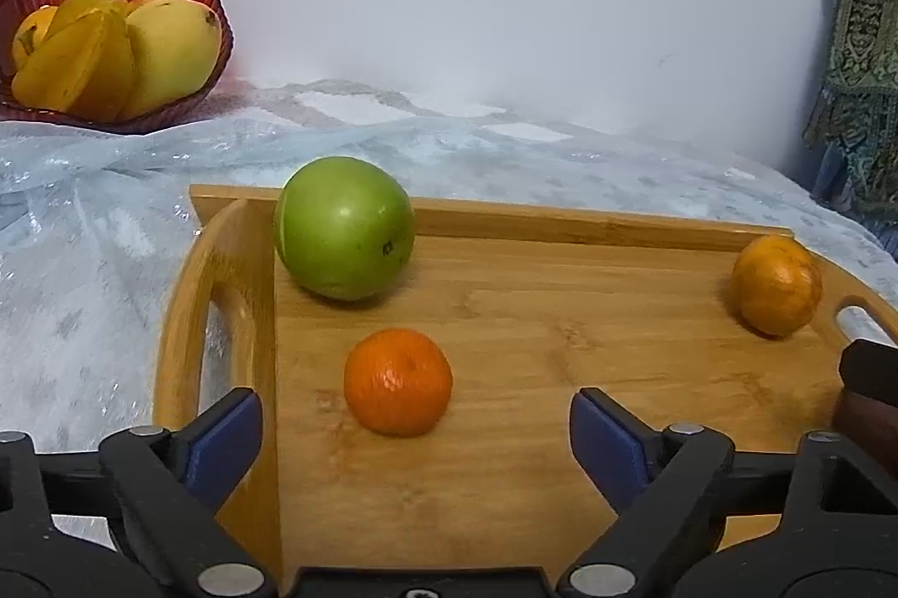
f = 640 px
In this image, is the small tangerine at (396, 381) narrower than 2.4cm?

nope

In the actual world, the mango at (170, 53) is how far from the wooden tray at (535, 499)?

35.8cm

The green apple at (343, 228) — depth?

24.0cm

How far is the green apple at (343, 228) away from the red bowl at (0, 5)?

37.5cm

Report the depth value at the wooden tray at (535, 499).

19.9cm

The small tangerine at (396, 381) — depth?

20.0cm

